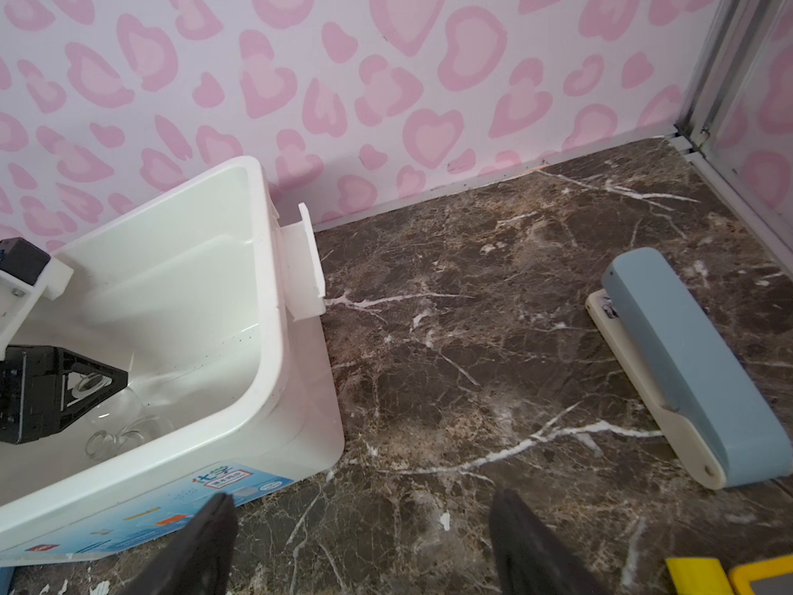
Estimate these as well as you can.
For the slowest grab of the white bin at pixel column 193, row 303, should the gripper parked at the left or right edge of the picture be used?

right

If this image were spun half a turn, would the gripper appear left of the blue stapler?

no

